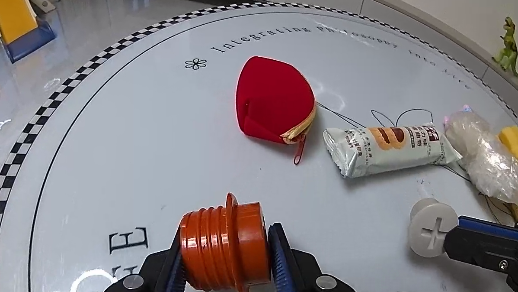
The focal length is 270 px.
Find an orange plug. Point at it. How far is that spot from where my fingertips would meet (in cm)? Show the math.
Where the fingertips would meet: pixel (231, 242), depth: about 13.1 cm
Orange plug: pixel (226, 245), depth: about 9.0 cm
Ahead = object depth - fingertip depth = 9.0 - 13.1 = -4.1 cm
Right of the fingertips: about -0.2 cm
Down from the fingertips: about -1.0 cm
Straight-line distance = sqrt(ahead^2 + right^2 + down^2) = sqrt((-4.1)^2 + (-0.2)^2 + (-1.0)^2) = 4.2 cm
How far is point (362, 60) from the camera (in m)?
0.298
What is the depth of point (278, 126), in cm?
16.6
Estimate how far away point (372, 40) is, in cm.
35.4
